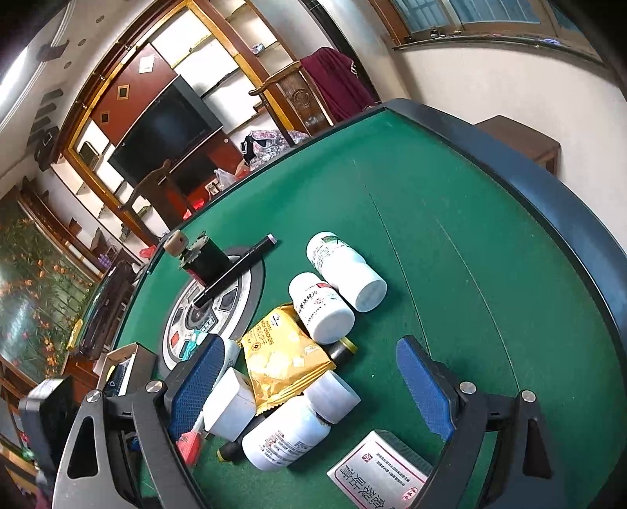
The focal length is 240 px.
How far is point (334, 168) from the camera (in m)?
0.361
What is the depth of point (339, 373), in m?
0.158
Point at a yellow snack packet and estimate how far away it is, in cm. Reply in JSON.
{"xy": [286, 361], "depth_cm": 15.5}
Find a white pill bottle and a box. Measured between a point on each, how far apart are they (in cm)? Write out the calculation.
White pill bottle: at (334, 259), depth: about 18.5 cm
Box: at (366, 469), depth: about 8.2 cm
Offset across the image: about 10.2 cm
Depth offset = 18.5 - 8.2 = 10.3 cm
Total distance = sqrt(offset across the image^2 + depth offset^2) = sqrt(10.2^2 + 10.3^2) = 14.5 cm
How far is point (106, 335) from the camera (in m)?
1.249
